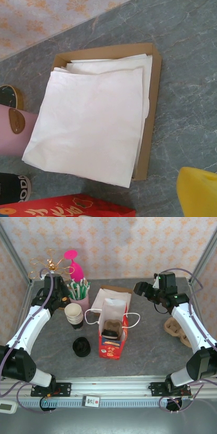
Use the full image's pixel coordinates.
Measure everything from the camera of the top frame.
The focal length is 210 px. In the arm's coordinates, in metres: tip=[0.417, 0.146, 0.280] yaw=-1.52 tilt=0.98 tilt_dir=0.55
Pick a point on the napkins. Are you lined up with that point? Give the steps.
Napkins: pixel (94, 122)
Going straight down, the gripper lands at: (191, 177)
Gap right in the picture ~ -0.138 m
Gap up in the picture ~ 0.092 m
Picture right, in the arm's axes = (cos(yaw), sin(yaw)) = (cos(-1.52), sin(-1.52)) = (0.051, -0.999)
Picture up, in the arm's axes = (-sin(yaw), cos(yaw)) = (0.999, 0.051)
Move = gap right * picture right + gap up * picture up = -0.138 * (0.051, -0.999) + 0.092 * (0.999, 0.051) = (0.085, 0.143) m
New position = tip + move = (0.417, 0.146) + (0.085, 0.143) = (0.502, 0.289) m
Length of the move = sqrt(0.085**2 + 0.143**2) = 0.166 m
Lined up (within 0.02 m)? 0.166 >= 0.02, so no
